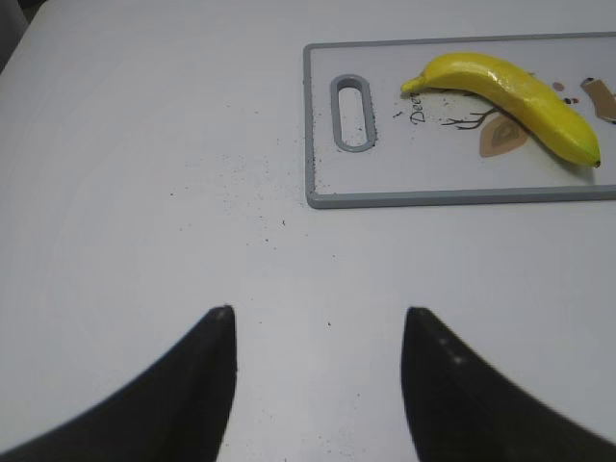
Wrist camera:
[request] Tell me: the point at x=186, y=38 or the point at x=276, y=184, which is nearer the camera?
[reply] point at x=276, y=184
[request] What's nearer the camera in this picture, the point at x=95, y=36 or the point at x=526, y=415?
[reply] point at x=526, y=415
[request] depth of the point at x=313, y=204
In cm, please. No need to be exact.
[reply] 41
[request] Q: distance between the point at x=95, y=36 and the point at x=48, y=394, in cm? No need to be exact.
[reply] 44
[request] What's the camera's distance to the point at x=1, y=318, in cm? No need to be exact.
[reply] 37
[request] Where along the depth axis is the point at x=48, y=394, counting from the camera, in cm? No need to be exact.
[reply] 33
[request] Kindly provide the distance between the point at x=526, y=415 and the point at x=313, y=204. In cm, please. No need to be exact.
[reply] 34
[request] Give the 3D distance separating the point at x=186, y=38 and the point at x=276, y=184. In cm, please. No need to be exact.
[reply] 27
